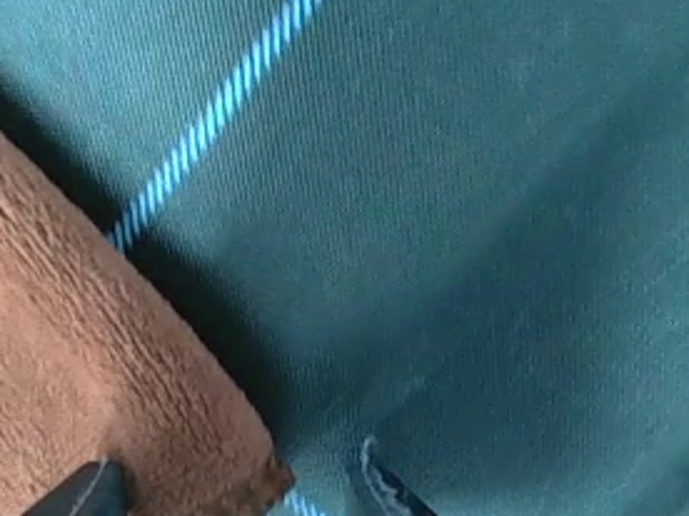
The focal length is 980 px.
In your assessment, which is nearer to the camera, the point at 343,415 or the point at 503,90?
the point at 503,90

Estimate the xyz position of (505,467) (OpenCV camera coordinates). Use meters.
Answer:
(0.024, 0.031, 0.146)

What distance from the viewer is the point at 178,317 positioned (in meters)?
0.14

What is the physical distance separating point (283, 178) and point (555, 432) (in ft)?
0.17

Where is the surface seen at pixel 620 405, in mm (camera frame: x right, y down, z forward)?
(38, 21, 139)

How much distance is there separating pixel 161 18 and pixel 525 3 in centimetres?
4.4

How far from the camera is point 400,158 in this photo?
129mm

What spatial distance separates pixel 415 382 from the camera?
0.465 feet

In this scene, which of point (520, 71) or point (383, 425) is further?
point (383, 425)

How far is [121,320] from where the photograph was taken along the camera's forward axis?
13.7 centimetres

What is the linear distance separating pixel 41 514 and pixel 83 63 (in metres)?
0.06

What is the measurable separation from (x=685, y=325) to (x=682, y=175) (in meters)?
0.02

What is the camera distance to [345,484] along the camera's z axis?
0.492 ft

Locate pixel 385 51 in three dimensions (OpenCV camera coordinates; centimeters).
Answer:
(0.5, -2.5, 12.4)

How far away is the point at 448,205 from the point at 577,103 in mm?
20

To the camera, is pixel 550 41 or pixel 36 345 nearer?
pixel 550 41

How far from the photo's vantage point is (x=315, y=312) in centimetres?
13.9

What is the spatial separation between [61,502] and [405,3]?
73 mm

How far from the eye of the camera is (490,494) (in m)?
0.15

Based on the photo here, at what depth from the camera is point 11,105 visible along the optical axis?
0.434ft

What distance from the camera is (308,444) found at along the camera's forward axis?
148mm
